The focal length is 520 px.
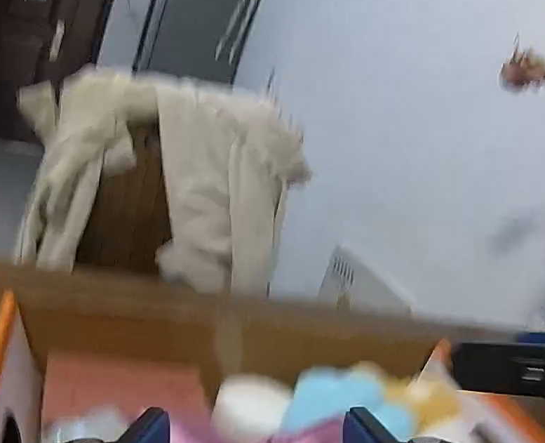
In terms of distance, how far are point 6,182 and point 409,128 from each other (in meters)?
2.777

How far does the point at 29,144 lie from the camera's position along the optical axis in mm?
4062

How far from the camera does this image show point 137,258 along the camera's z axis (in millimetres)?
1031

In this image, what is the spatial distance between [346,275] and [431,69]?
2.069ft

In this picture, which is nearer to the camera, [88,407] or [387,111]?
[88,407]

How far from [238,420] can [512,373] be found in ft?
0.602

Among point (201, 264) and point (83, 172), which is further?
point (201, 264)

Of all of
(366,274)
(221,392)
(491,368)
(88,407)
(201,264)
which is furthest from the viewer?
(366,274)

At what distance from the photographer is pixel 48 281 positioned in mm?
466

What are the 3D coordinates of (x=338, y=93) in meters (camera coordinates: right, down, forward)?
(0.228, -0.450, 1.783)

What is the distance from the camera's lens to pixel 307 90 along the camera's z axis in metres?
2.010

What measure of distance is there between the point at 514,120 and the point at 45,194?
0.949 m

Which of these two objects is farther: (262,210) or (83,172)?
(262,210)

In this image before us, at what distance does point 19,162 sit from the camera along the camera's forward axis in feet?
12.173

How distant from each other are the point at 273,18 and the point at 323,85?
0.843 meters

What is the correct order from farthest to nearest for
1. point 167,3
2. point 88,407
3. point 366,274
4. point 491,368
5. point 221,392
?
point 167,3, point 366,274, point 221,392, point 88,407, point 491,368

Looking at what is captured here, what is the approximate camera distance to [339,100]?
69.22 inches

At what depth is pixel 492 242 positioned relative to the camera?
40.45 inches

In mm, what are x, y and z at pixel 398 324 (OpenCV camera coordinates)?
(157, 124, 626)

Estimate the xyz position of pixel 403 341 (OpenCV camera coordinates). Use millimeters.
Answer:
(103, 92, 395)

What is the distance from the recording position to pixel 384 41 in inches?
61.06

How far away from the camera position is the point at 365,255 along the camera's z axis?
1456mm

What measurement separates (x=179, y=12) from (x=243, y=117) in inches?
77.70
